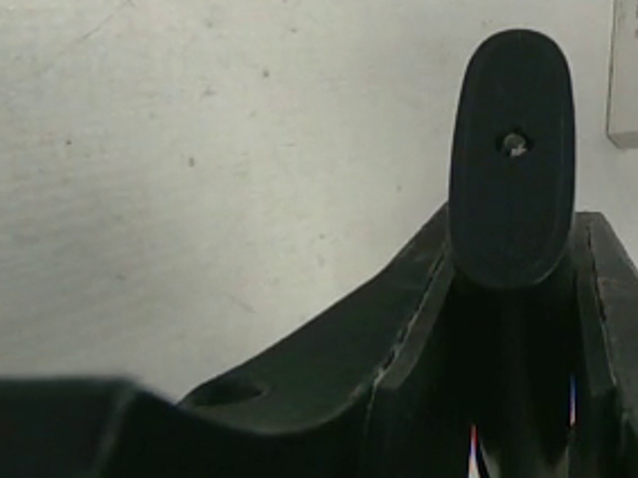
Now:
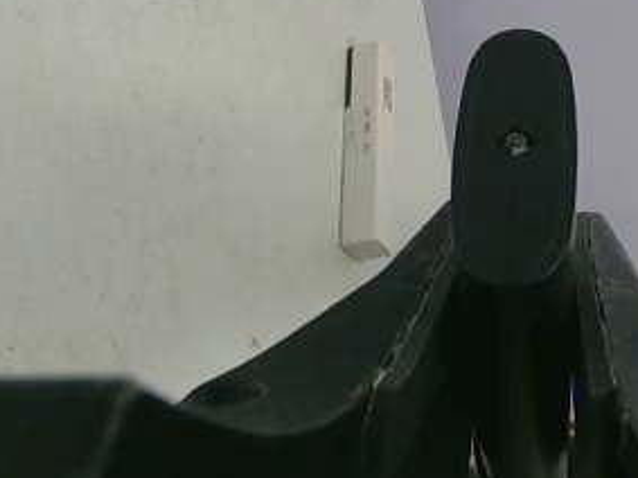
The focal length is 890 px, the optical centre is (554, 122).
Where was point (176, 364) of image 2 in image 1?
hidden
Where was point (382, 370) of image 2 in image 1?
on the gripper
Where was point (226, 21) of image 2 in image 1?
out of view
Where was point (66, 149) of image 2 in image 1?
[368, 38]
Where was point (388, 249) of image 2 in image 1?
out of view
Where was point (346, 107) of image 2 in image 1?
out of view
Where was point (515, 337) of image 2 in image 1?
on the gripper
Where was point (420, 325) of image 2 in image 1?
on the gripper
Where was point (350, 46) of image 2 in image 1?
out of view
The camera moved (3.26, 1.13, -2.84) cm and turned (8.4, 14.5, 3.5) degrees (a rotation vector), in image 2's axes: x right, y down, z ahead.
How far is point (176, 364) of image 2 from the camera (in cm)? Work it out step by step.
Same point in image 1: hidden, so can't triangulate
Depth by eye ≈ 36.1 cm
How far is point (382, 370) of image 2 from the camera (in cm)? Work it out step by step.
Same point in image 1: it moves with the camera, so can't triangulate
Depth by eye ≈ 8.0 cm
